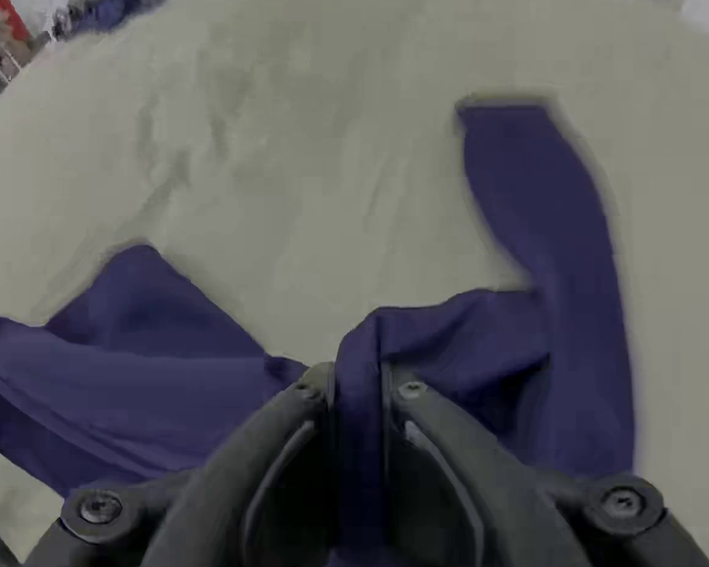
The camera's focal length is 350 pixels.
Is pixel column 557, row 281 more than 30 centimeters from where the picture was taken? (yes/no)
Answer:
No.
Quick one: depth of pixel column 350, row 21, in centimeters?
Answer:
35.3 centimeters.
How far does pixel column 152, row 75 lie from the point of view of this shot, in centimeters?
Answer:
38.0 centimeters.
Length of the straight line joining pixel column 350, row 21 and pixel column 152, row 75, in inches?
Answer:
11.7 inches.
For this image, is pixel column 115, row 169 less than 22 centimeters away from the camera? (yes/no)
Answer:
No.
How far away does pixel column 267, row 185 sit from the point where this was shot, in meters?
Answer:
0.275 meters.
